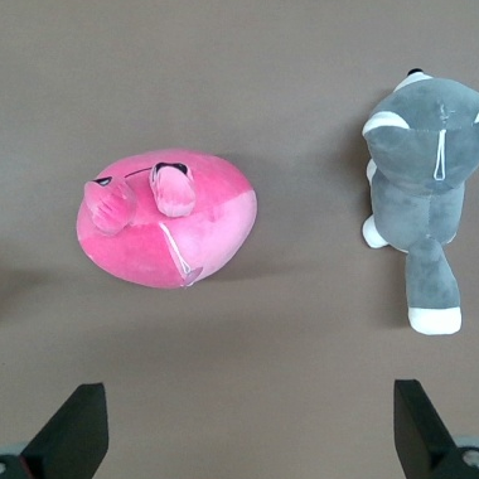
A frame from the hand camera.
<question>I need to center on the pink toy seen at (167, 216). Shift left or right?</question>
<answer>left</answer>
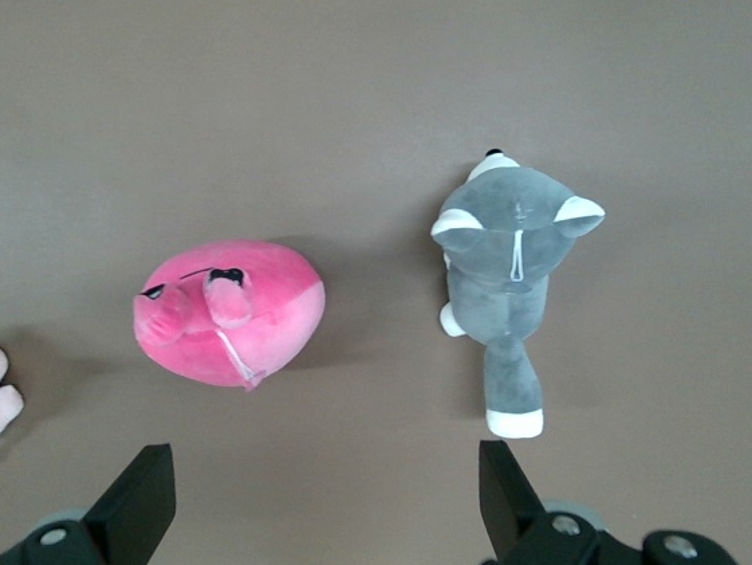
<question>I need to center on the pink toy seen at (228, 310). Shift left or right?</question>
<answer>left</answer>
